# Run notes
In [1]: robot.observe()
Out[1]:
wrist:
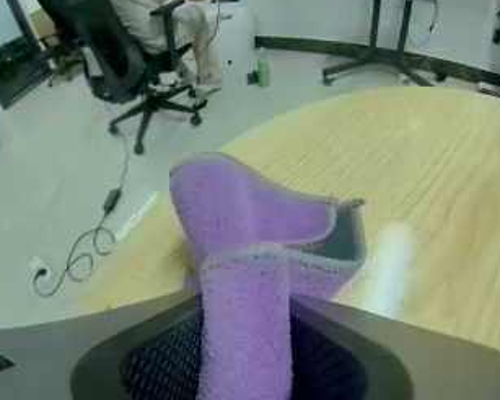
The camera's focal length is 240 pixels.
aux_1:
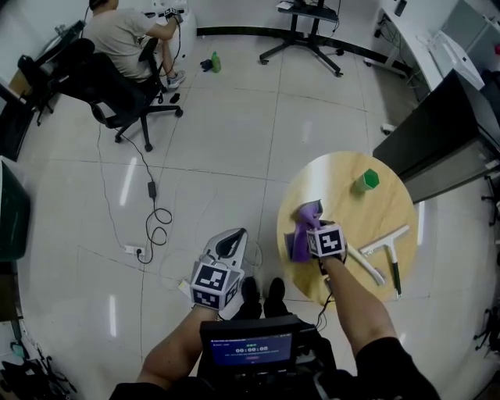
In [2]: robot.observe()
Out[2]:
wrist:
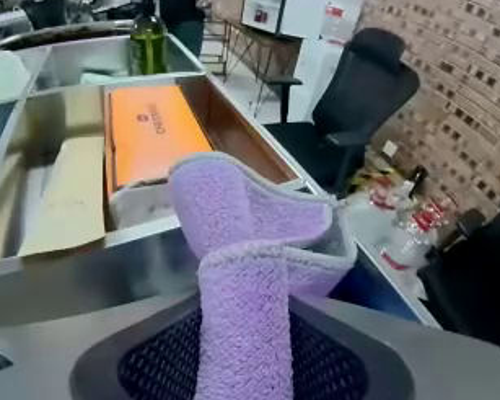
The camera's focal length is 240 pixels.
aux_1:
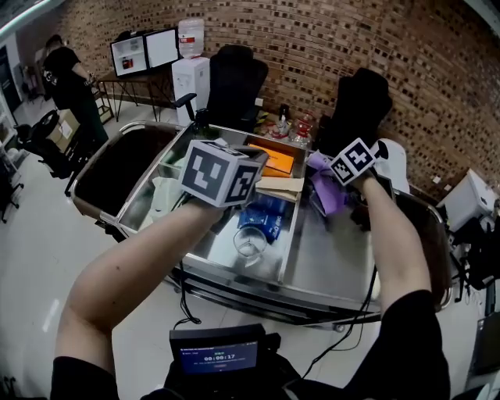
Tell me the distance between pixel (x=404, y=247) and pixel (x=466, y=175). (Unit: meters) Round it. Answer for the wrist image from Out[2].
Approximately 0.7 m

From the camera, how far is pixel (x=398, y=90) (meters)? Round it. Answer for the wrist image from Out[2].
Approximately 1.1 m

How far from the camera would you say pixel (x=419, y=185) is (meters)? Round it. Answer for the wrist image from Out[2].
Approximately 1.6 m

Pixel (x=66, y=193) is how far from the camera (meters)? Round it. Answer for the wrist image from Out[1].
Approximately 1.8 m

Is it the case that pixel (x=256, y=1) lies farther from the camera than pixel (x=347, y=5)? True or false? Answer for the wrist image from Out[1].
True

